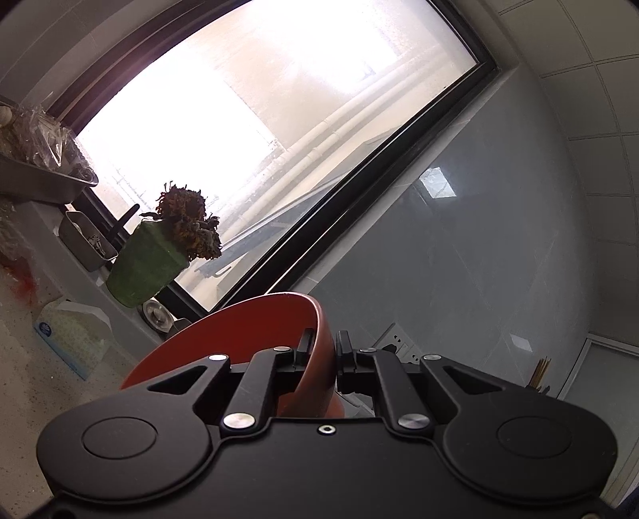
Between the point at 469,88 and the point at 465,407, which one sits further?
the point at 469,88

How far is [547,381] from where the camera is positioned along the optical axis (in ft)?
3.317

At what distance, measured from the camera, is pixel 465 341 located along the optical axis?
2.396ft

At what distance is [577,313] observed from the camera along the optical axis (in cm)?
106.3

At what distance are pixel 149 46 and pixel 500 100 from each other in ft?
3.301

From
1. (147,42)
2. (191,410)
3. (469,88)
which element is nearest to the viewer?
(191,410)

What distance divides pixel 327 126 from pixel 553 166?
871mm

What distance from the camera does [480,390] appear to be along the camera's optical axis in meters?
0.073

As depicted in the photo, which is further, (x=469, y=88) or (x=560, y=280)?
(x=560, y=280)

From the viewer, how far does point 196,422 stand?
0.185 ft

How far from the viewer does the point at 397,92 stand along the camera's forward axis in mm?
780

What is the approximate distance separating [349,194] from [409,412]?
2.221 feet

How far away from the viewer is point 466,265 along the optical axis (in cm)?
70.0

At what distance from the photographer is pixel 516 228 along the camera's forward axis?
77.4 centimetres

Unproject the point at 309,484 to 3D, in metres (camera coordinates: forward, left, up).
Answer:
(0.042, 0.003, -0.040)

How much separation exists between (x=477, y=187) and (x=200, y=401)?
2.598 ft

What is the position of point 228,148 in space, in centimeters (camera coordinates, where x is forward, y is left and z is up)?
(64.8, 23.7, 26.9)

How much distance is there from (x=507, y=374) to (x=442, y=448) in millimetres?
1060

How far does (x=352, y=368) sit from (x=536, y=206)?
1.018 metres

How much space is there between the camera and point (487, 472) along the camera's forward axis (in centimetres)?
4.0

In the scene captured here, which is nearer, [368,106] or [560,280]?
[368,106]

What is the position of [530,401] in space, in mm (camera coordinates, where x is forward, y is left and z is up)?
(58, -53, -36)

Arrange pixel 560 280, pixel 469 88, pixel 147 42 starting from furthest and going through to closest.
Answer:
1. pixel 560 280
2. pixel 469 88
3. pixel 147 42
